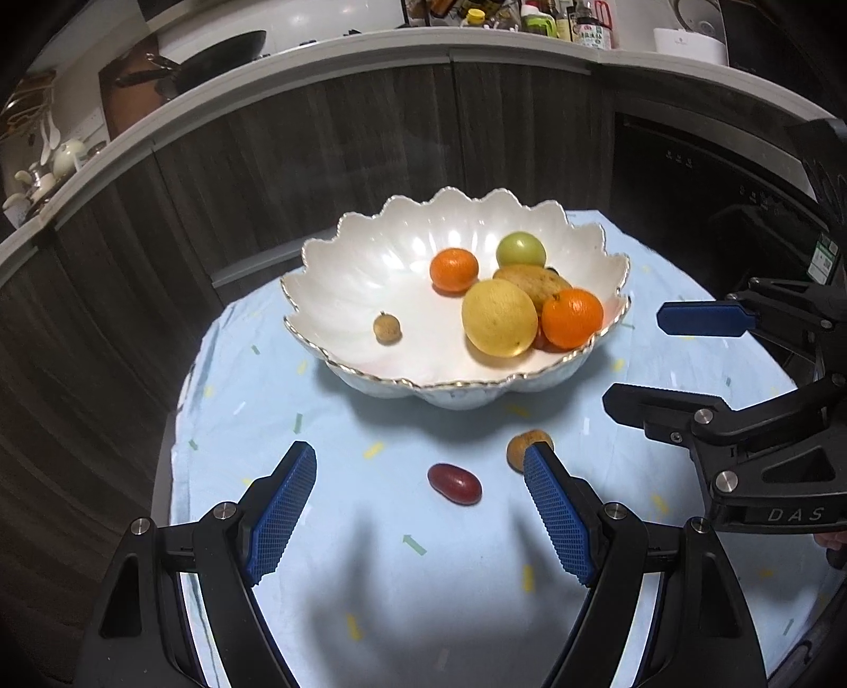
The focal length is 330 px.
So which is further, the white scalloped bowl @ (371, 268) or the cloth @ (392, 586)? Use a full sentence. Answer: As for the white scalloped bowl @ (371, 268) and the cloth @ (392, 586), the farther away is the white scalloped bowl.
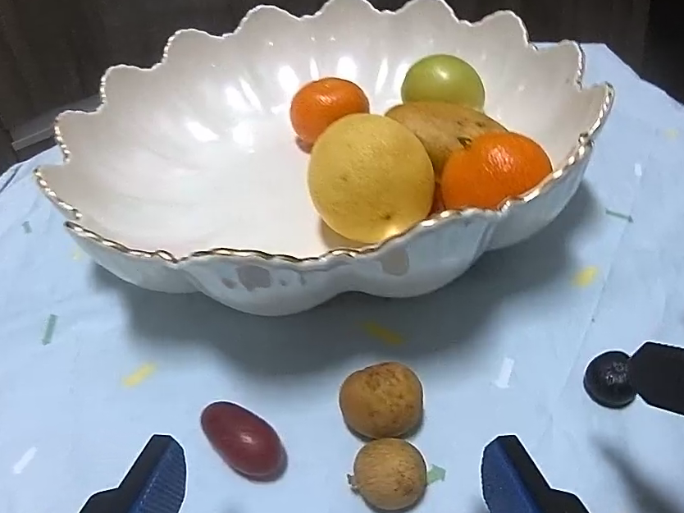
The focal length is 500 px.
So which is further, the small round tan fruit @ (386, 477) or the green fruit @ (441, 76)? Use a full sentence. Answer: As for the small round tan fruit @ (386, 477) and the green fruit @ (441, 76), the farther away is the green fruit.
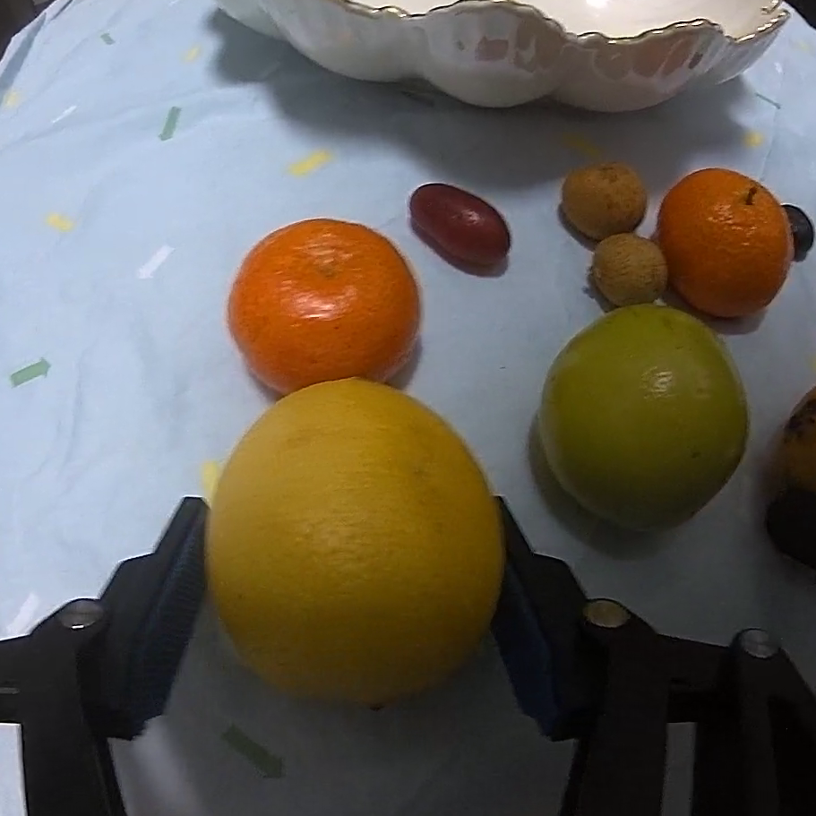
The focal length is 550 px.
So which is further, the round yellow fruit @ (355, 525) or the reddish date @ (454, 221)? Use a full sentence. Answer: As for the round yellow fruit @ (355, 525) and the reddish date @ (454, 221), the farther away is the reddish date.
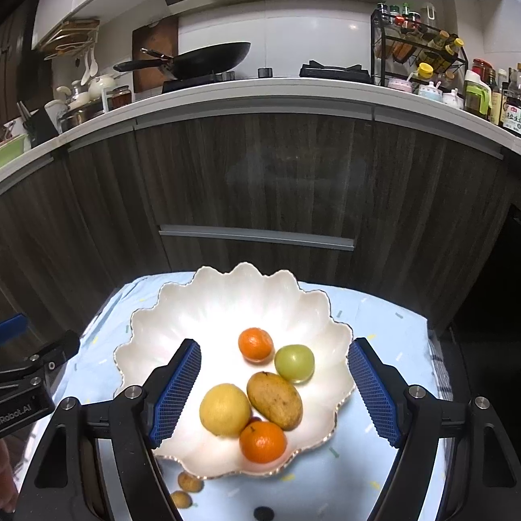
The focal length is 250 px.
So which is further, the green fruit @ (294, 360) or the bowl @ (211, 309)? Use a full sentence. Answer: As for the green fruit @ (294, 360) and the bowl @ (211, 309), the farther away is the bowl.
